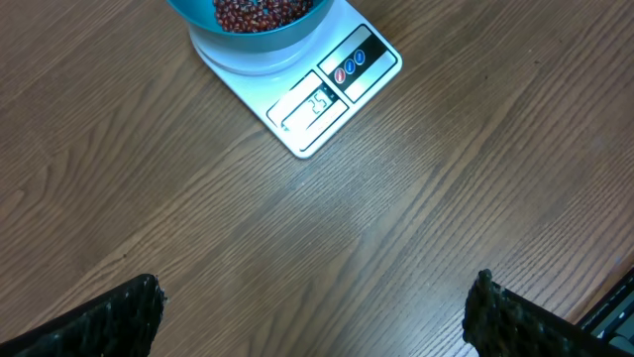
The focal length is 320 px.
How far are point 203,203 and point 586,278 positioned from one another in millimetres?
398

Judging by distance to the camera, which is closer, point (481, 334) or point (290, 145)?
point (481, 334)

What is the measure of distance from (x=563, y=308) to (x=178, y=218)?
0.401 m

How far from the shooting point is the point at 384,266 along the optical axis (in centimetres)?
32.7

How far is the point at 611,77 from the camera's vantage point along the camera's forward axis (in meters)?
0.343

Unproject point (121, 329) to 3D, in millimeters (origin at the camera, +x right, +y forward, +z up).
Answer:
(-48, 77, -37)

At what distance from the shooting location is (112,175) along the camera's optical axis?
0.347m

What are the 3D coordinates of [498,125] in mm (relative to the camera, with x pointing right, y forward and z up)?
(193, 341, 57)

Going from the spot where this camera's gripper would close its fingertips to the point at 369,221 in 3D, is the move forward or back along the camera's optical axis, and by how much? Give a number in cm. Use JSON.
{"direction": "forward", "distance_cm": 23.7}

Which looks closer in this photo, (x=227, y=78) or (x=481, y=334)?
(x=481, y=334)

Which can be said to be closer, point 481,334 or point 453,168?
point 481,334

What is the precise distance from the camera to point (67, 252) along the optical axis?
1.108ft

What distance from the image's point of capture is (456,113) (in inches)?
13.53

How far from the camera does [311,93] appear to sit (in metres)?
0.330

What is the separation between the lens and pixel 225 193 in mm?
340

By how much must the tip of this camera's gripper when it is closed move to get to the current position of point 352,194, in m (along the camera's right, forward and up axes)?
(0.036, 0.241, 0.017)

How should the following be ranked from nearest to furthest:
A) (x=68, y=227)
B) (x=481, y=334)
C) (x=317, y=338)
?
(x=481, y=334), (x=317, y=338), (x=68, y=227)

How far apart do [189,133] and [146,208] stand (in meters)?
0.093

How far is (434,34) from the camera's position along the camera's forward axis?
1.166 ft

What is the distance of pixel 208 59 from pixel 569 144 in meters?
0.389

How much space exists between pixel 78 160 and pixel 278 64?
24.4 cm

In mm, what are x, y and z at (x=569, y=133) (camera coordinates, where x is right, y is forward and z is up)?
(266, 338, 49)

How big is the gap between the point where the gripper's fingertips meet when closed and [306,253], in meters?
0.239

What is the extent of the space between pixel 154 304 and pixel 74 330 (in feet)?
0.099

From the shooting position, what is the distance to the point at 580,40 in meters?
0.349

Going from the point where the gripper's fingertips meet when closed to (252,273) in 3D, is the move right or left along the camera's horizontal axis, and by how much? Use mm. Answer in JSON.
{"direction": "left", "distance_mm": 67}

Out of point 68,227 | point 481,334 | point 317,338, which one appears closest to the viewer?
point 481,334
